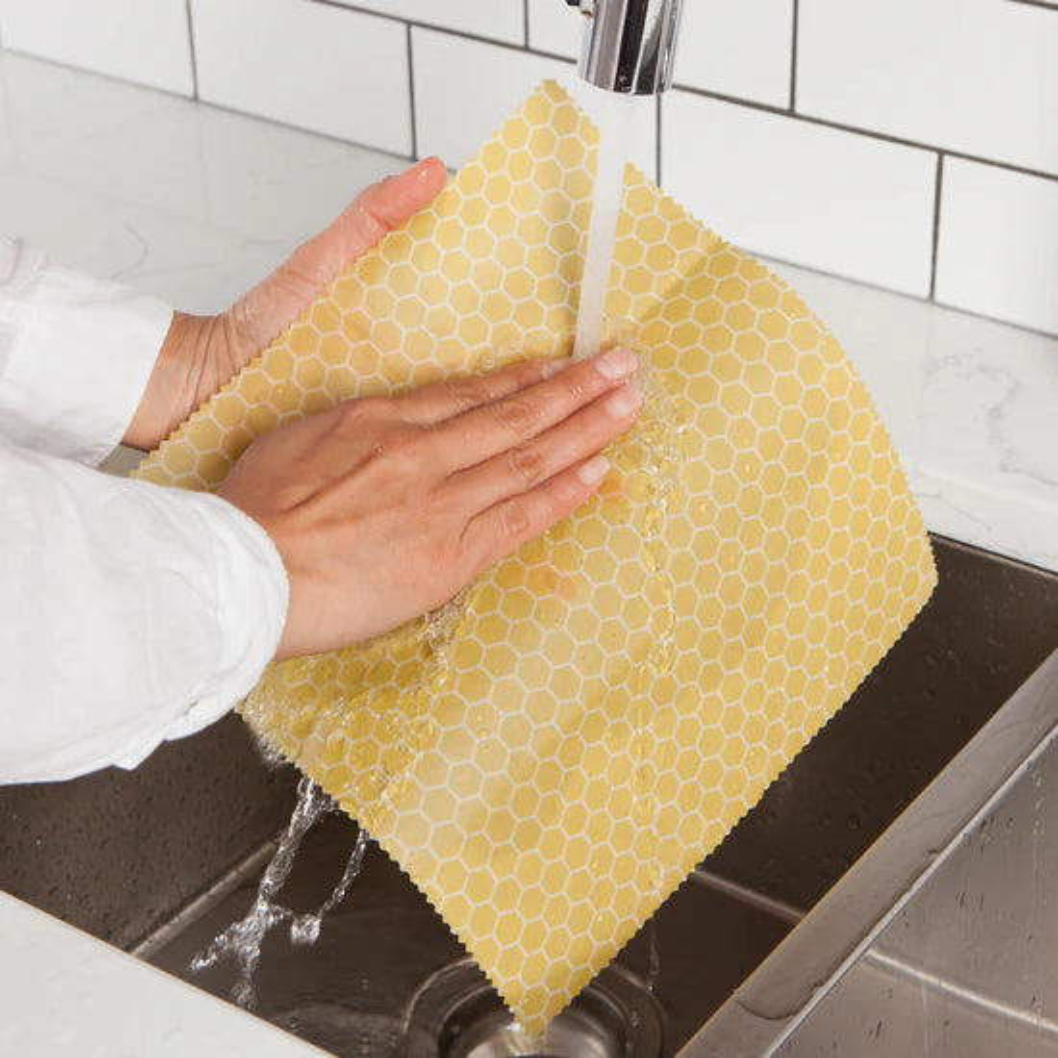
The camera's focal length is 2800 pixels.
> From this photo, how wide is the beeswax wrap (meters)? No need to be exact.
0.4 m.
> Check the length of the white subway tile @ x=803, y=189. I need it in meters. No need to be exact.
0.2 m.
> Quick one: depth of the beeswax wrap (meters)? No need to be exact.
1.4 m.
